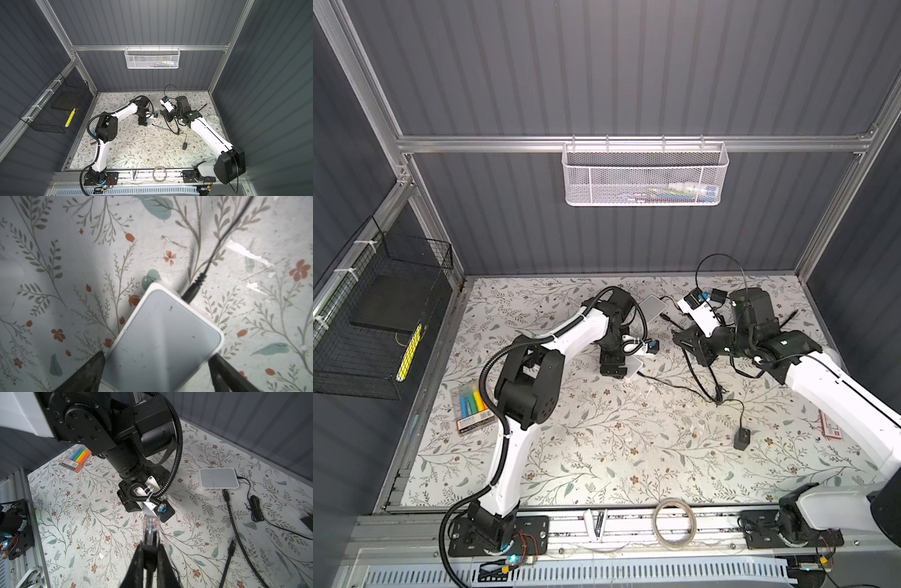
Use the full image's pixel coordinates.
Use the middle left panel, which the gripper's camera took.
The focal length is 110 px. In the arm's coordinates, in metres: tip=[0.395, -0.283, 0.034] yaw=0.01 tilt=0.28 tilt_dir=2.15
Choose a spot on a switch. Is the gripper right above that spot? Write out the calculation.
Switch: at (162, 331)
Going straight down, the gripper lands at: (155, 357)
Error right in the picture: about 0.006 m
Error up in the picture: about 0.025 m
Picture right, in the arm's axes = (cos(yaw), sin(yaw)) = (cos(0.01), sin(0.01)) = (1.000, 0.010)
Picture up, in the arm's axes = (-sin(yaw), cos(yaw)) = (-0.010, 1.000)
Move = error right * picture right + error up * picture up = 0.006 * (1.000, 0.010) + 0.025 * (-0.010, 1.000) = (0.006, 0.025) m
New position = tip + move = (0.395, -0.283) + (0.006, 0.025) = (0.401, -0.258) m
Distance to move = sqrt(0.006^2 + 0.025^2) = 0.026 m
Lined up (within 0.02 m)? 0.026 >= 0.02, so no
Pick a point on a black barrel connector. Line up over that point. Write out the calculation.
Black barrel connector: at (191, 292)
Going straight down, the gripper lands at: (155, 357)
Error right in the picture: about 0.029 m
Error up in the picture: about 0.050 m
Picture right, in the arm's axes = (cos(yaw), sin(yaw)) = (cos(0.01), sin(0.01)) = (1.000, 0.010)
Picture up, in the arm's axes = (-sin(yaw), cos(yaw)) = (-0.010, 1.000)
Move = error right * picture right + error up * picture up = 0.029 * (1.000, 0.010) + 0.050 * (-0.010, 1.000) = (0.029, 0.050) m
New position = tip + move = (0.395, -0.283) + (0.029, 0.050) = (0.424, -0.233) m
Distance to move = sqrt(0.029^2 + 0.050^2) = 0.058 m
Lined up before moving (within 0.02 m)? 0.058 >= 0.02, so no
